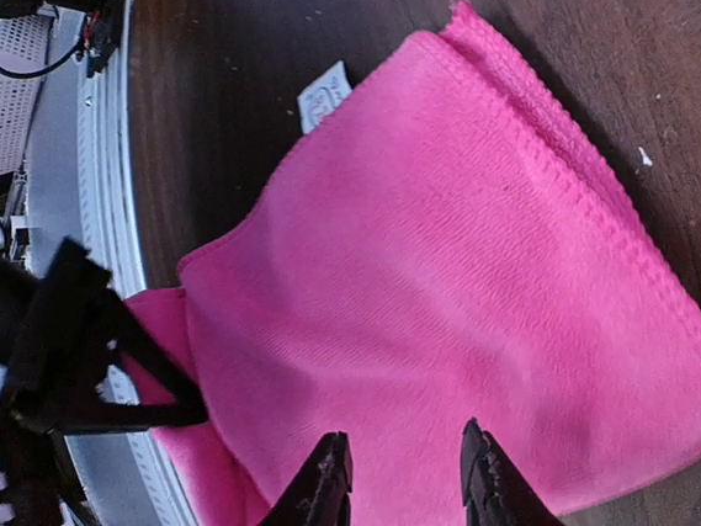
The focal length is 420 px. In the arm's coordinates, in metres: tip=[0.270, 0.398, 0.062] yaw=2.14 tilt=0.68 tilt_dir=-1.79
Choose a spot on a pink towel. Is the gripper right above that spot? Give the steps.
Pink towel: at (445, 264)
Where the gripper would land: (461, 406)
Offset right in the picture ≈ -0.002 m
Offset up in the picture ≈ 0.045 m
Picture right, in the arm's axes = (cos(yaw), sin(yaw)) = (cos(2.14), sin(2.14)) = (-0.539, 0.842)
Picture up, in the arm's axes = (-sin(yaw), cos(yaw)) = (-0.842, -0.539)
Move = offset right * picture right + offset up * picture up = -0.002 * (-0.539, 0.842) + 0.045 * (-0.842, -0.539) = (-0.037, -0.026) m
Goal = tip + move = (0.270, 0.398) + (-0.037, -0.026) = (0.233, 0.372) m
Length of the move = sqrt((-0.037)^2 + (-0.026)^2) = 0.045 m
Lined up (within 0.02 m)? 0.045 >= 0.02, so no
